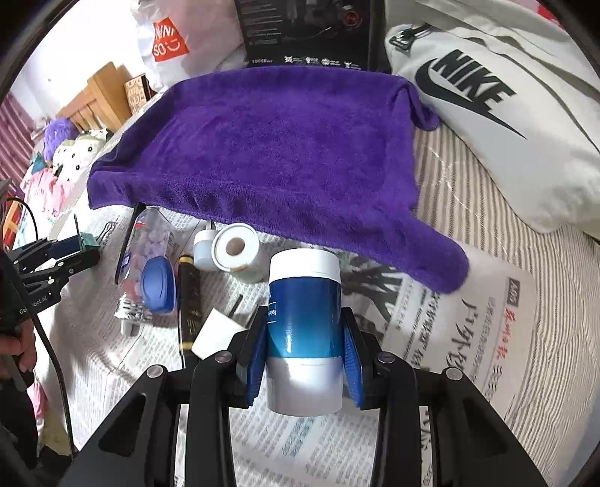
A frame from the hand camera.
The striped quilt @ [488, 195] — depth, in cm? 16.1
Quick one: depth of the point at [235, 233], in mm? 130
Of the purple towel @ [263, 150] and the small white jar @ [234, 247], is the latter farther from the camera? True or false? false
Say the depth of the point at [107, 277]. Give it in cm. 15.9
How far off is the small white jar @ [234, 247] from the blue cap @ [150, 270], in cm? 5.7
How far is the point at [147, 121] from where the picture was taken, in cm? 22.2
